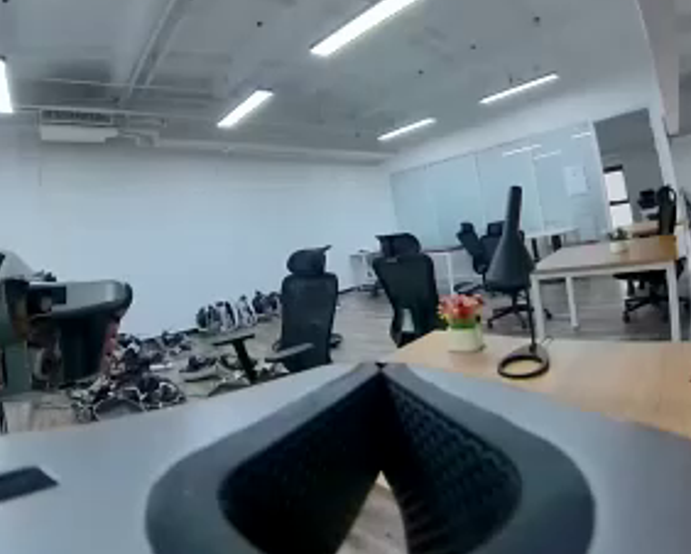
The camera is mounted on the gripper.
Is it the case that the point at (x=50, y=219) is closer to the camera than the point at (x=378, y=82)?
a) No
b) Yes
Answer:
b
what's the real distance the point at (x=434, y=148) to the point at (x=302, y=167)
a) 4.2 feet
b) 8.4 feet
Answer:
b
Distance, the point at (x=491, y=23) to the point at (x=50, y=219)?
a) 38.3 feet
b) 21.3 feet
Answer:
b
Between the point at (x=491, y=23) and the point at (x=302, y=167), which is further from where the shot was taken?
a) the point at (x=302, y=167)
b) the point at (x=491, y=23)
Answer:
a
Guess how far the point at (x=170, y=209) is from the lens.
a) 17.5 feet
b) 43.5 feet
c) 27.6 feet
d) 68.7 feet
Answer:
a
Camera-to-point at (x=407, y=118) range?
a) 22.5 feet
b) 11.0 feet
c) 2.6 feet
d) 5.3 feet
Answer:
a
